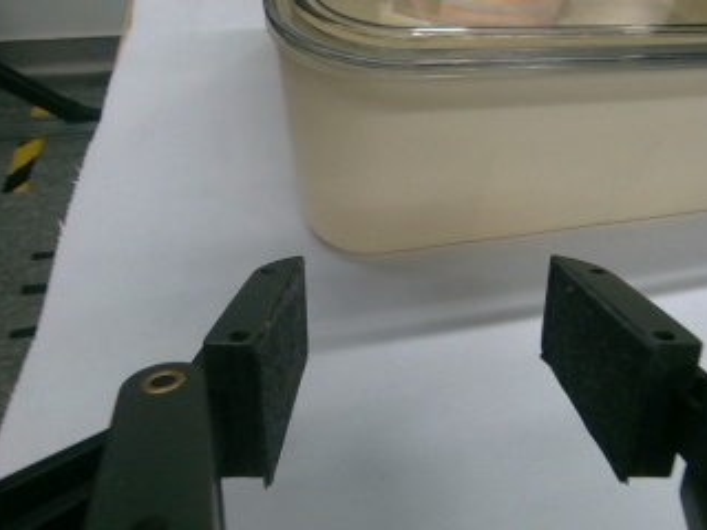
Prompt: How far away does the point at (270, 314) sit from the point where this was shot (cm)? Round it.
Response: Roughly 8 cm from the viewpoint.

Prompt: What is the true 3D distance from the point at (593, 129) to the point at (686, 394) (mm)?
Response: Roughly 93 mm in a straight line.

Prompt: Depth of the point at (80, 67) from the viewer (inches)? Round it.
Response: Its depth is about 54 in.

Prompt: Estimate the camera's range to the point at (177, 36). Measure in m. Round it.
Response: The depth is 0.28 m.

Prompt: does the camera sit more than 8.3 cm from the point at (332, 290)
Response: yes

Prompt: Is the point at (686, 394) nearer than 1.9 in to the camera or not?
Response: no

